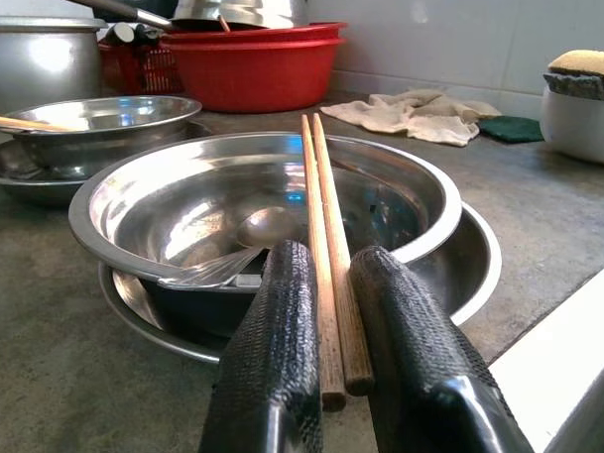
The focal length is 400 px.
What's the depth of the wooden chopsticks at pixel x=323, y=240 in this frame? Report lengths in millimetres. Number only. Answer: 119
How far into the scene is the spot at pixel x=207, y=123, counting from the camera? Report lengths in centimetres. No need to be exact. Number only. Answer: 52
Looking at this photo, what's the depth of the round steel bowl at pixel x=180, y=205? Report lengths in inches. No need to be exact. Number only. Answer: 8
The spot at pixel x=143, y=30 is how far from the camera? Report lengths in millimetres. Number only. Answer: 625
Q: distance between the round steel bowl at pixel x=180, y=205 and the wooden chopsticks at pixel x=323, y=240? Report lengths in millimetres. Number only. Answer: 119
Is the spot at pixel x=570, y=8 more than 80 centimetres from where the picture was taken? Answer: No
